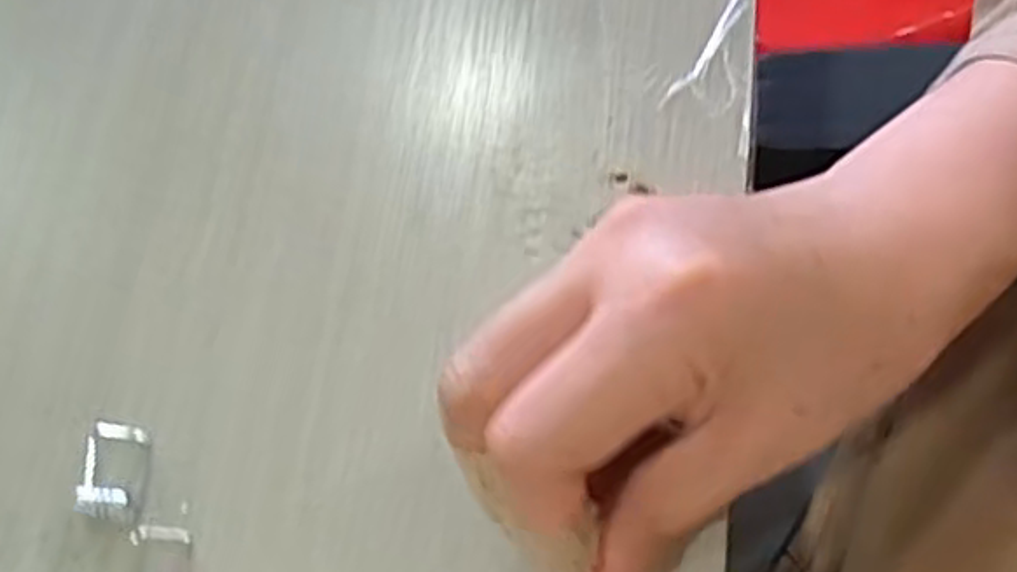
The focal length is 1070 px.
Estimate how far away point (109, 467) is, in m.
0.268
